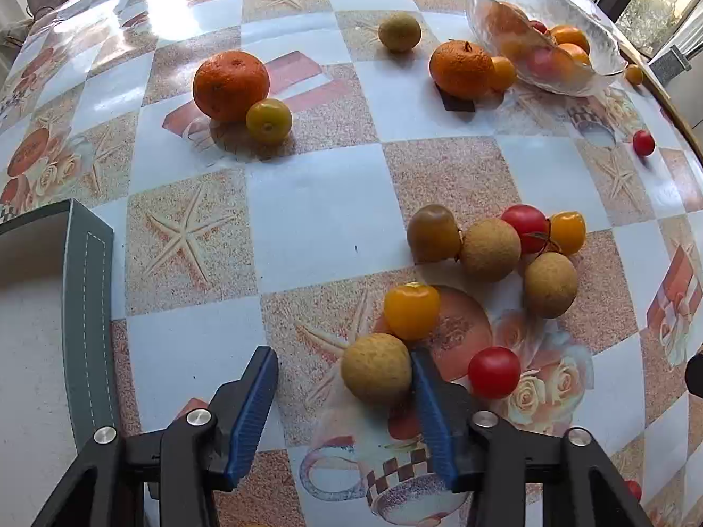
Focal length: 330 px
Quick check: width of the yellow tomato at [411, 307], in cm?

2.0 centimeters

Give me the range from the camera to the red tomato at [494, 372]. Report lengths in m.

0.111 meters

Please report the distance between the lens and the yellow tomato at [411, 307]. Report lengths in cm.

11.6 centimeters

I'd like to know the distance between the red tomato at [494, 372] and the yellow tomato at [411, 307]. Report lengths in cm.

4.2 centimeters

